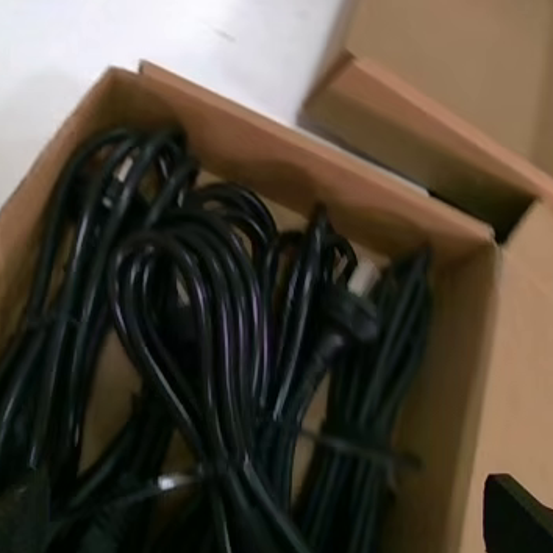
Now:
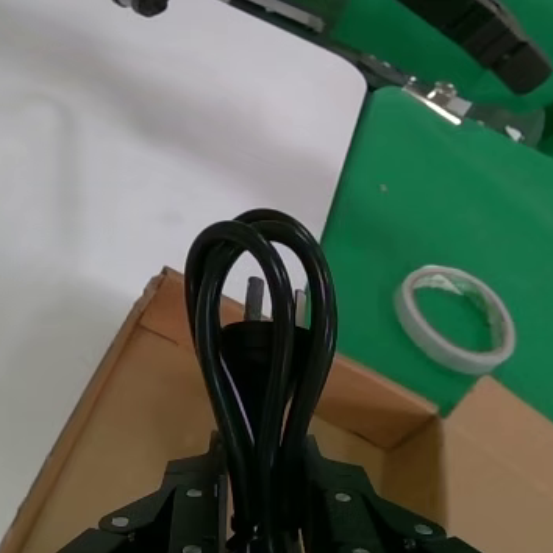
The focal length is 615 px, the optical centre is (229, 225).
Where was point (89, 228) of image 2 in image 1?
out of view
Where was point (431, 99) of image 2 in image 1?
out of view
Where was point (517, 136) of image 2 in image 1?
out of view
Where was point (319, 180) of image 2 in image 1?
out of view
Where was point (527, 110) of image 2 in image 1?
out of view
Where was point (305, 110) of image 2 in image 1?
out of view
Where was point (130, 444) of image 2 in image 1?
out of view
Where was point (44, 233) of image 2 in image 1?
out of view
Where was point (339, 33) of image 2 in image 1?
out of view
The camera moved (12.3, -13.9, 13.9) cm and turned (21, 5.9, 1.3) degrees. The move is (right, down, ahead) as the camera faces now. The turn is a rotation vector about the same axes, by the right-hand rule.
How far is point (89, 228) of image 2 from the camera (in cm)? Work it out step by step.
Same point in image 1: out of view, so can't triangulate
Depth ≈ 41.7 cm
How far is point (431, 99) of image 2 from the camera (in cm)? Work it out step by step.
Same point in image 1: out of view, so can't triangulate
Depth ≈ 71.4 cm
